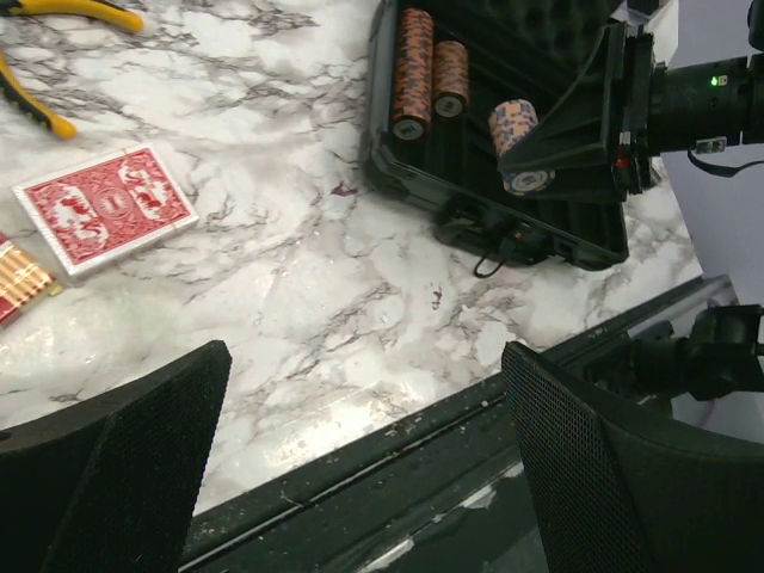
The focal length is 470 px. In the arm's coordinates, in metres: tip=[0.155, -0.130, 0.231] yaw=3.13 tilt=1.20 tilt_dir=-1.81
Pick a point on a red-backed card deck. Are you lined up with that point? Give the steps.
Red-backed card deck: at (102, 209)
Where the gripper would land if lowered straight down: (223, 390)
Error right in the image ≈ -0.092 m
Error up in the image ≈ 0.113 m
Image right, in the arm's axes = (cos(yaw), sin(yaw)) = (cos(3.13), sin(3.13)) = (-1.000, 0.012)
Image up, in the arm's axes = (-sin(yaw), cos(yaw)) = (-0.012, -1.000)
Move = error right × image right + error up × image up = -0.092 × (-1.000, 0.012) + 0.113 × (-0.012, -1.000) = (0.091, -0.114) m
New position = tip + move = (0.155, -0.130) + (0.091, -0.114) = (0.246, -0.244) m
Length of the move = √(0.091² + (-0.114)²) = 0.146 m
Lined up (within 0.02 m)? 0.146 ≥ 0.02, so no
